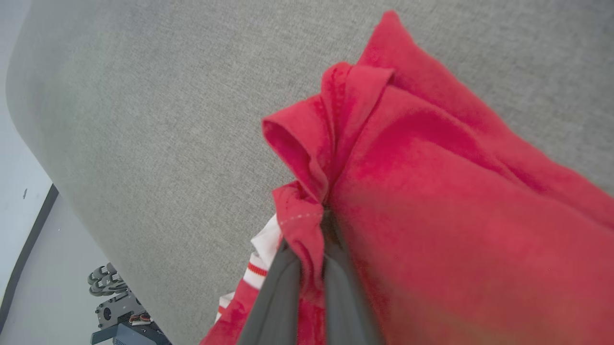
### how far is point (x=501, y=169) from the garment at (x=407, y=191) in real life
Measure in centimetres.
3.6 cm

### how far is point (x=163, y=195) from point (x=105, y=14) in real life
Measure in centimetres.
19.5 cm

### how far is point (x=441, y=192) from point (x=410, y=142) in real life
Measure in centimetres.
2.4 cm

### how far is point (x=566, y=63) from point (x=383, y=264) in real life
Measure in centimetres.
11.4 cm

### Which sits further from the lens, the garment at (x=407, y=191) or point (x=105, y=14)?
point (x=105, y=14)

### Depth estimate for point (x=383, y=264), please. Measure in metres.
0.101 m

